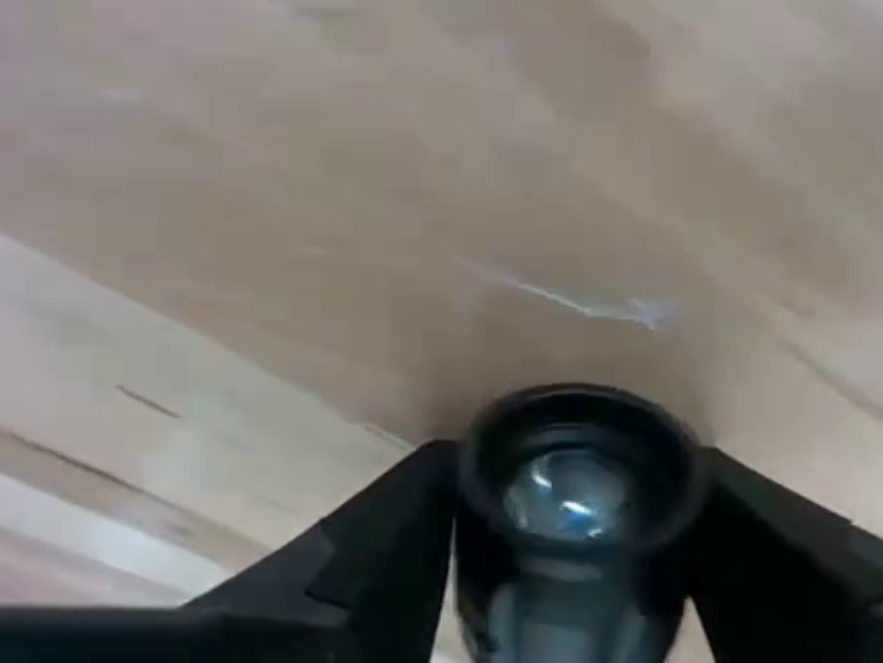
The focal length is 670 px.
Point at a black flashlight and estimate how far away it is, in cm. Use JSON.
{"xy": [581, 470], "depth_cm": 9.5}
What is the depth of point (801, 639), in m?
0.07
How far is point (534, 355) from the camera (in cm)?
9.2
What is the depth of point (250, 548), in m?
0.12
